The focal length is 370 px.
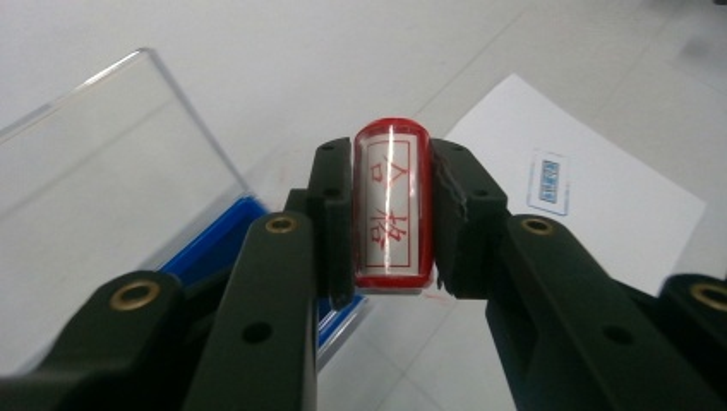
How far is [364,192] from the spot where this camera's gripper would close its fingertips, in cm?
0.6

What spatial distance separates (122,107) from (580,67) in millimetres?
320

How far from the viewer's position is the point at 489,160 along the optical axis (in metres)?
0.235

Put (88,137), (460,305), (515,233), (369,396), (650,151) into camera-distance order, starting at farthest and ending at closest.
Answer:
(650,151)
(88,137)
(460,305)
(369,396)
(515,233)

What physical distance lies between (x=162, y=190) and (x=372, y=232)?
164 millimetres

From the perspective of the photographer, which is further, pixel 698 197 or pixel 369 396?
pixel 698 197

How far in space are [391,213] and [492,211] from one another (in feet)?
0.094

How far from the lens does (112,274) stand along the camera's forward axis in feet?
0.631

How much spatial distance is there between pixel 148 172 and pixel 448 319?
19.0 centimetres

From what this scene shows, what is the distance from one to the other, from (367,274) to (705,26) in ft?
1.260

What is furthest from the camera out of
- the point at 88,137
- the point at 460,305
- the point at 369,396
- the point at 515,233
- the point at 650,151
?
the point at 650,151

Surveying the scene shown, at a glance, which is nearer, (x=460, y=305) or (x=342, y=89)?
(x=460, y=305)

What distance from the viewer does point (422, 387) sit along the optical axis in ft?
0.590

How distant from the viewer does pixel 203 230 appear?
20.6 centimetres

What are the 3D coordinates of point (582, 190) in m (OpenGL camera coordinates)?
(0.136, 0.009, -0.230)

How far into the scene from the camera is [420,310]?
0.195m

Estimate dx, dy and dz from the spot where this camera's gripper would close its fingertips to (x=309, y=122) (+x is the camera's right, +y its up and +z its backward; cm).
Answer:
(-4.0, 4.9, -13.2)

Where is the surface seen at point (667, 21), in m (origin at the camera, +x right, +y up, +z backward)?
(0.250, 0.152, -0.304)

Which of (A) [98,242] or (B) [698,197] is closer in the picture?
(A) [98,242]

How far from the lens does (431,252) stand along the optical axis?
102mm

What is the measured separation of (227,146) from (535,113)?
8.04 inches

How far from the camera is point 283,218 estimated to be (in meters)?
0.082

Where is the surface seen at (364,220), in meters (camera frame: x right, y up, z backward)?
(0.000, -0.004, -0.103)

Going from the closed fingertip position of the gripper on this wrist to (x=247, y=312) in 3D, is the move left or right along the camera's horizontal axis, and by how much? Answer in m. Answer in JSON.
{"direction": "left", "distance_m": 0.022}

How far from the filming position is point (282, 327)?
55mm

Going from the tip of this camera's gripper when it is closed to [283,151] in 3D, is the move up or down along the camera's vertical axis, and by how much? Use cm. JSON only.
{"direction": "up", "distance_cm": 2.9}

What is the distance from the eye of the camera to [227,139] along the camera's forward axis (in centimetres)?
23.1
